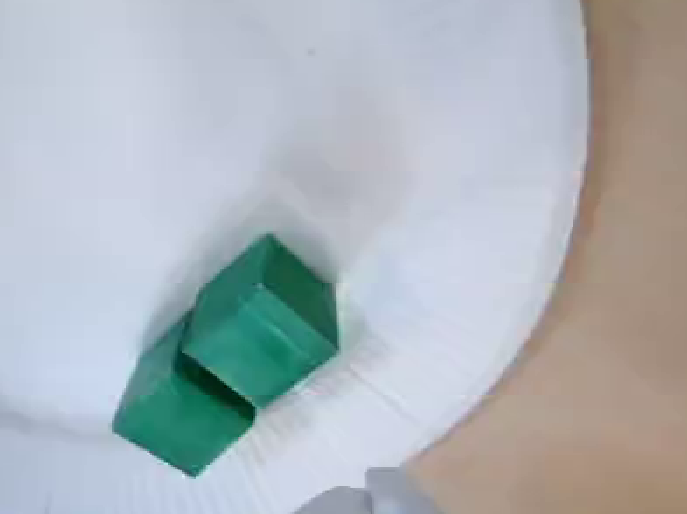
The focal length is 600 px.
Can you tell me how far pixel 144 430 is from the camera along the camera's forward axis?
133 millimetres

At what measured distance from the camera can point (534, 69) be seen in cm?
12.7

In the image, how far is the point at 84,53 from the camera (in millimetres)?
118

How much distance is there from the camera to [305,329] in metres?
0.126

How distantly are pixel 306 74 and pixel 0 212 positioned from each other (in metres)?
0.077

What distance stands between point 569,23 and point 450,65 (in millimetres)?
21

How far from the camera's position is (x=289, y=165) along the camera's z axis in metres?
0.133

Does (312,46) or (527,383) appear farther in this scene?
(527,383)

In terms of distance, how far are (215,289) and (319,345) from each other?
2.7 cm

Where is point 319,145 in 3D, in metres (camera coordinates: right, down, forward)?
(-0.005, -0.024, 0.132)

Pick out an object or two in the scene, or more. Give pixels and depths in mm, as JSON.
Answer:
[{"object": "blocks", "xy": [179, 411], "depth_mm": 133}]

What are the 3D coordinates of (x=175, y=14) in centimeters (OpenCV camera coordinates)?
(-3.3, -4.8, 11.7)

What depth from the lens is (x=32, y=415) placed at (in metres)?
0.158

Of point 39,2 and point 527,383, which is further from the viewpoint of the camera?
point 527,383

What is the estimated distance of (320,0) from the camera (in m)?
0.119

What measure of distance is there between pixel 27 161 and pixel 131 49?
0.117 feet

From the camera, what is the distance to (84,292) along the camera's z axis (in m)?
0.142
